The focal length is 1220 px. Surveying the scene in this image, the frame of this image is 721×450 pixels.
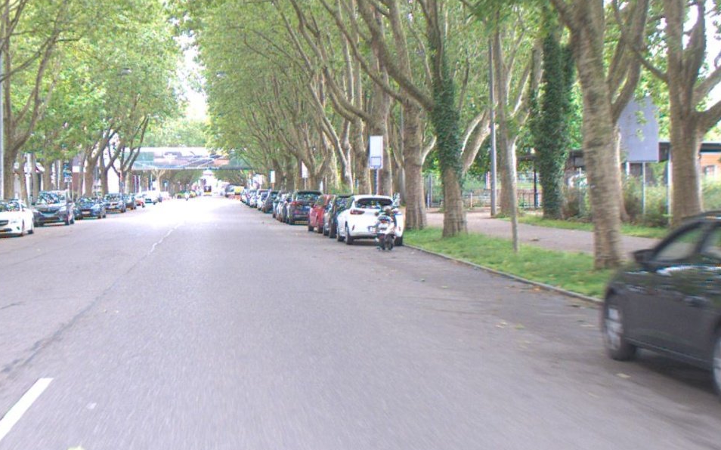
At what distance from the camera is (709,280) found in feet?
33.4

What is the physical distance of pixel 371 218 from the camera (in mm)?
36682

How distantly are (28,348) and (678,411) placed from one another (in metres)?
6.10

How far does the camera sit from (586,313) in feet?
54.9

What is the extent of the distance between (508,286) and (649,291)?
10219 mm

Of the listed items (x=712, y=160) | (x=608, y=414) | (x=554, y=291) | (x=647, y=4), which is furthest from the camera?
(x=647, y=4)

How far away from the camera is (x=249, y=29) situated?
71939 mm

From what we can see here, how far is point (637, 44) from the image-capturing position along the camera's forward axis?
43.9 metres

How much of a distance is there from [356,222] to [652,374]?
25.8 metres

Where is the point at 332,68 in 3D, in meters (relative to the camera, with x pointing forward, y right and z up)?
(60.91, -1.42, 7.46)

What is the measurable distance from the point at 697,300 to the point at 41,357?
567 centimetres

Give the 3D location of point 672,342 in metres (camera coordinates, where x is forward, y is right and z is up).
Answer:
(10.90, 2.68, -0.96)

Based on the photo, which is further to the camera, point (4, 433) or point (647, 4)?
point (647, 4)

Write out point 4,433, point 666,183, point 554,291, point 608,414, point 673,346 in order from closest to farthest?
point 4,433, point 608,414, point 673,346, point 554,291, point 666,183

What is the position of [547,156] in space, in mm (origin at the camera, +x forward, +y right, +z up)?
(52392, 7808, 2776)

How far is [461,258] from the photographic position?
2901 centimetres

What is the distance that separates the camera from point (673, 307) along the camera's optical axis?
1084 centimetres

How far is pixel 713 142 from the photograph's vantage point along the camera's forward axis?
37251 millimetres

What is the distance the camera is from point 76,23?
62.6m

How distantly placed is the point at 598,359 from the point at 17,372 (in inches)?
214

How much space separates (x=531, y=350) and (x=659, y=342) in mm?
1633

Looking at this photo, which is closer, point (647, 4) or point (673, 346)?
point (673, 346)

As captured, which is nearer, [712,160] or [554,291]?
[554,291]
